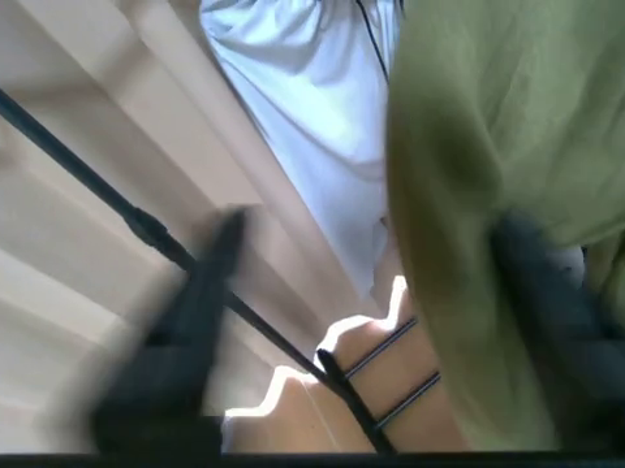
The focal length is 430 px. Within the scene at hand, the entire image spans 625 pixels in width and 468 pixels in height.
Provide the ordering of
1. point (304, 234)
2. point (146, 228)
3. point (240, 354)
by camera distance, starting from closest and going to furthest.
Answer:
point (146, 228) → point (304, 234) → point (240, 354)

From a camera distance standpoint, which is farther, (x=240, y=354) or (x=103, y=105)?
(x=240, y=354)

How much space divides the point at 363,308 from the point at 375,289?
0.099 m

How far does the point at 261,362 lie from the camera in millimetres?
1191

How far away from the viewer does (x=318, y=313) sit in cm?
119.0

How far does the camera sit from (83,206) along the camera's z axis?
746 millimetres

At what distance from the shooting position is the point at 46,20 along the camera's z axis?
1.905ft

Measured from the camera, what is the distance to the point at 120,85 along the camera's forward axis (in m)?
0.662

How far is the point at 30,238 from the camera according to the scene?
67.7cm

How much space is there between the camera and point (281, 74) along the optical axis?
2.076ft

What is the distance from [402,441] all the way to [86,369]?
29.34 inches

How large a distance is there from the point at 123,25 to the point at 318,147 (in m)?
0.327

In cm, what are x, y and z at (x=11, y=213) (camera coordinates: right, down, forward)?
(-44.8, -3.0, 65.4)

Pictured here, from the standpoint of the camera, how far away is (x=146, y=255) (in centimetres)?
85.3

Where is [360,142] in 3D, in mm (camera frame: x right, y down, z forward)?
(75, -146, 679)

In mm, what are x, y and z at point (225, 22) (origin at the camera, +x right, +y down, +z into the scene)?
(-117, -286, 582)

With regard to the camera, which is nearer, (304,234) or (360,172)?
(360,172)

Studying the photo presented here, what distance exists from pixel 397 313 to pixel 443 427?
1.082 ft

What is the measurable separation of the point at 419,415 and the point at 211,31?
96.8cm

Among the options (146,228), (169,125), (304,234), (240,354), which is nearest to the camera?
(146,228)

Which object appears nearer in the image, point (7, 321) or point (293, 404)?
point (7, 321)

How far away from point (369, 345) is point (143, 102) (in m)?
0.869

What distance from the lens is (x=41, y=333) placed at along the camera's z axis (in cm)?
81.7
